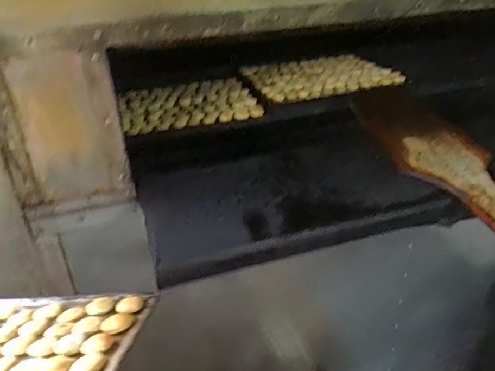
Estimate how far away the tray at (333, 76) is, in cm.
122.0
